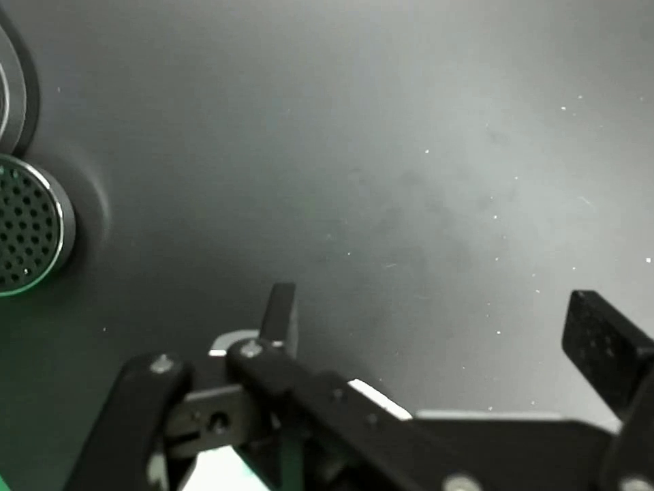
- Taking depth into account, what's the distance between point column 455, row 435 and point column 362, row 219, in cm?
= 26.3
- From the camera's point of view, is point column 107, row 230 or point column 652, row 398 farther away?
= point column 107, row 230
- Along the viewing direction, how far away is point column 370, row 345, in cm?
= 35.6
- Tell me the distance from the viewpoint to point column 362, row 219. In cm, please.
= 34.7
